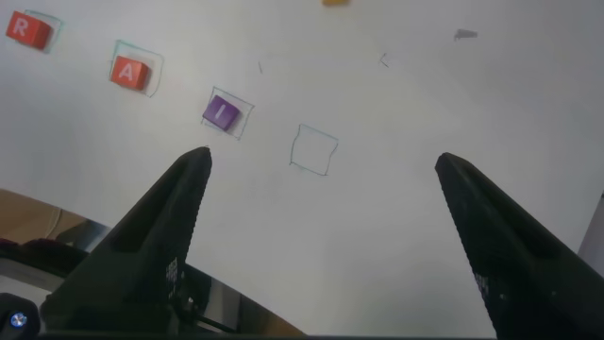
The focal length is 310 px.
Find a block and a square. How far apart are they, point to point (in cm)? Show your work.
Block: at (28, 29), depth ~ 33.5 cm
Square: at (315, 144), depth ~ 36.8 cm
Gap in the image plane ~ 34.2 cm
Depth gap = 36.8 - 33.5 = 3.3 cm
Total distance = sqrt(gap in the image plane**2 + depth gap**2) = sqrt(34.2**2 + 3.3**2) = 34.4 cm
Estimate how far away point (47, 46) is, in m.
0.350
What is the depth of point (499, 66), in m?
0.375
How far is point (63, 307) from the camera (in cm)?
6.3
